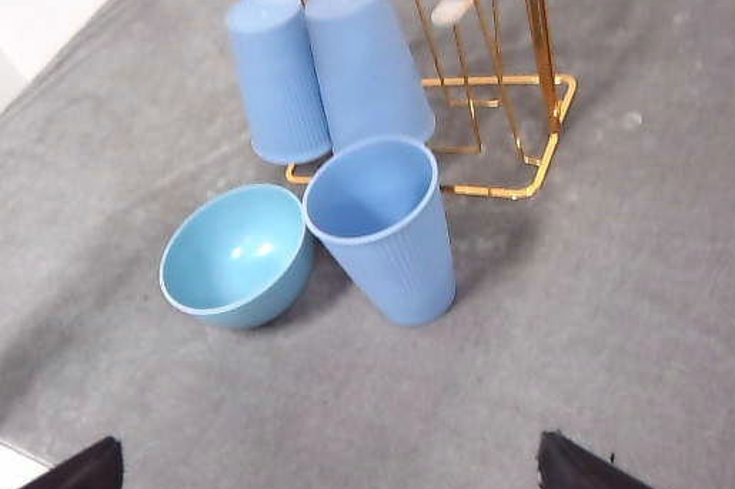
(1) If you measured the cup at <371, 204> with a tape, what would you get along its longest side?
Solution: Around 117mm, longest side.
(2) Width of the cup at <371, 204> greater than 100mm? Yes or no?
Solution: No
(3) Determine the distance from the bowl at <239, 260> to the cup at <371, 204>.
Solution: About 142mm.
